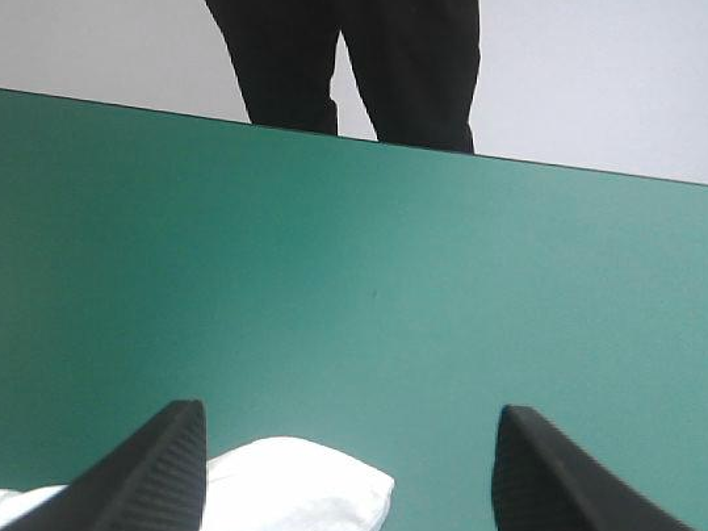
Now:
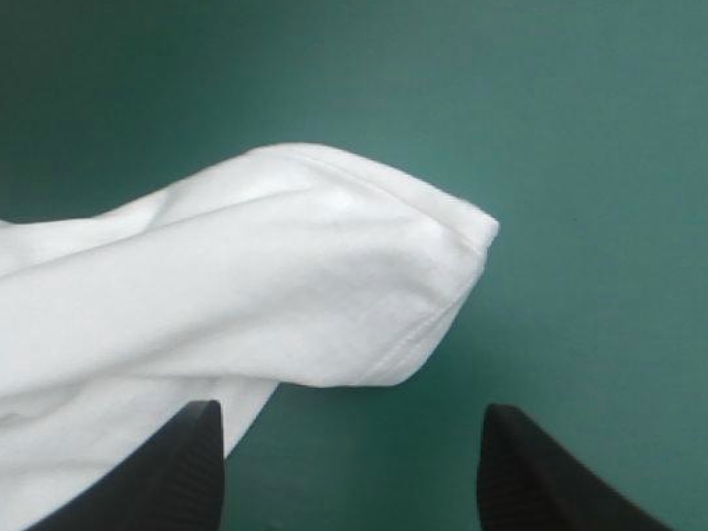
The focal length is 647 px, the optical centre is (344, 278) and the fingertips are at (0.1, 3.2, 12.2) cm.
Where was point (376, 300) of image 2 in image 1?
[327, 526]
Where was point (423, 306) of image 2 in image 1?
[355, 529]
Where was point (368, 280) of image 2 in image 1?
[323, 514]
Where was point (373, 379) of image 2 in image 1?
out of view
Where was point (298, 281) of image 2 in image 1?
[284, 514]
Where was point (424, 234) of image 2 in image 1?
[353, 486]
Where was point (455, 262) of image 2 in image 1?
[371, 502]
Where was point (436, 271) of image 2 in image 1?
[361, 507]
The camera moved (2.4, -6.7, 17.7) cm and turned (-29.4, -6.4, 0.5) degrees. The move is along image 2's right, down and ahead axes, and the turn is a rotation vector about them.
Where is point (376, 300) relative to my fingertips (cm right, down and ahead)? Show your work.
Same point in image 1: (327, 526)
Lens distortion: small
Without the rotation = (327, 526) rotated by (29.4, 6.4, -0.5) degrees = (401, 182)
Parallax in y = 182 - 300 = -118 px
Pixels from centre = 182 - 278 = -96 px
Depth = (focal length * move down - pixels from centre * move ahead) / parallax = (647 * (-6.7) - (-96) * 17.7) / (-118) = (-4334.9 - (-1699.2)) / (-118) = -2635.7 / (-118) = 22.3 cm
Right of the camera = (x - centre x) * depth / focal length = (376 - 344) * 22.3 / 647 = 1.1 cm
Down from the camera = (y - centre y) * depth / focal length = (300 - 278) * 22.3 / 647 = 0.8 cm
Offset = (right, down, depth) - fingertips = (1.1, 0.8, 22.3) - (0.1, 3.2, 12.2) = (1.0, -2.4, 10.1) cm
Would closing now pinch that exact spot? no
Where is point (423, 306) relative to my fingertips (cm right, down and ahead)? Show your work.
Same point in image 1: (355, 529)
Lens distortion: small
Without the rotation = (355, 529) rotated by (29.4, 6.4, -0.5) degrees = (427, 185)
Parallax in y = 185 - 306 = -121 px
Pixels from centre = 185 - 278 = -93 px
Depth = (focal length * move down - pixels from centre * move ahead) / parallax = (647 * (-6.7) - (-93) * 17.7) / (-121) = (-4334.9 - (-1646.1)) / (-121) = -2688.8 / (-121) = 22.2 cm
Right of the camera = (x - centre x) * depth / focal length = (423 - 344) * 22.2 / 647 = 2.7 cm
Down from the camera = (y - centre y) * depth / focal length = (306 - 278) * 22.2 / 647 = 1.0 cm
Offset = (right, down, depth) - fingertips = (2.7, 1.0, 22.2) - (0.1, 3.2, 12.2) = (2.6, -2.2, 10.0) cm
Would closing now pinch that exact spot? no
